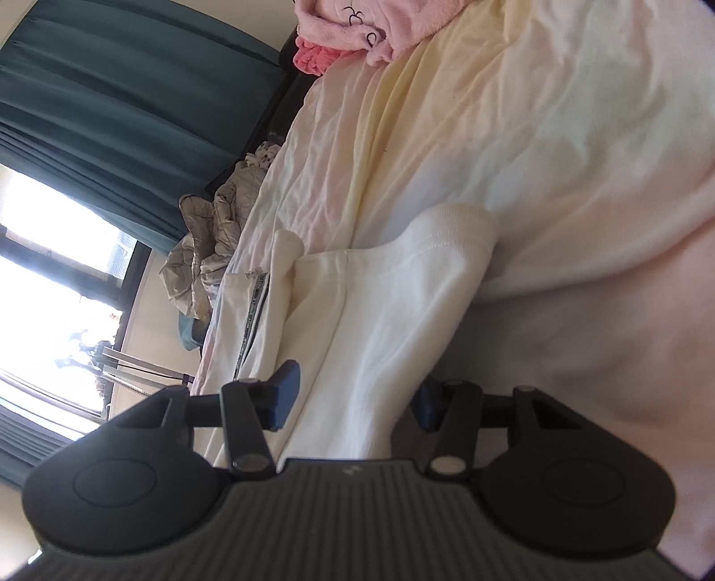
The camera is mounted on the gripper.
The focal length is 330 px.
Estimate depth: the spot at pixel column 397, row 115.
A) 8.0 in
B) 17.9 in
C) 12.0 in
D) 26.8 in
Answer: C) 12.0 in
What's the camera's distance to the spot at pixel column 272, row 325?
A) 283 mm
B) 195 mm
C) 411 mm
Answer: A) 283 mm
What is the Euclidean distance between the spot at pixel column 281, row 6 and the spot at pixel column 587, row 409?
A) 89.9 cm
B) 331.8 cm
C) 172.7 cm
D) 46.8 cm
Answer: C) 172.7 cm
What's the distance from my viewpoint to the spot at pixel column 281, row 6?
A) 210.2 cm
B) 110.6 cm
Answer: B) 110.6 cm
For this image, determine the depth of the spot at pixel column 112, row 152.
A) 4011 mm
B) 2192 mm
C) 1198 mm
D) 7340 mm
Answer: C) 1198 mm
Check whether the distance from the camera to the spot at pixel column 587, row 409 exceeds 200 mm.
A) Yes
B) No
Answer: B) No
